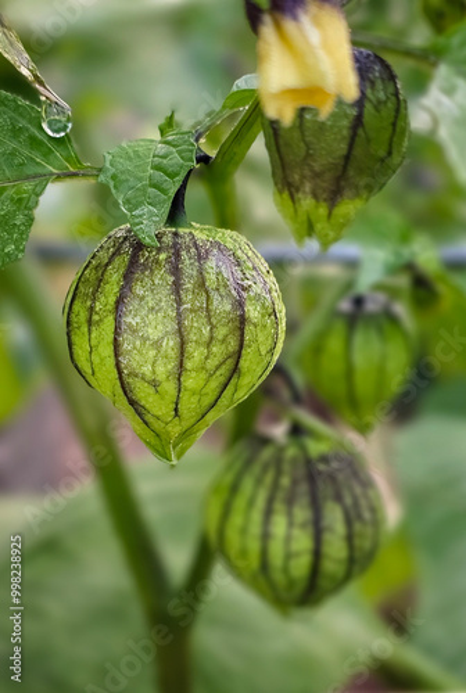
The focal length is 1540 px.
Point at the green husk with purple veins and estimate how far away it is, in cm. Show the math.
Pixel: (174, 329)
Edges: (135, 428), (215, 229)
Span in the image = sqrt((215 - 135)^2 + (428 - 229)^2) = 214 px
Actual span ≈ 3.8 cm
Depth = focal length * actual span / span in the image = 1540 * 3.8 / 214 = 27.3 cm
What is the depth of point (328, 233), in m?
0.308
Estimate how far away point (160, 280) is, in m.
0.269
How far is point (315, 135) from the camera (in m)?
0.300
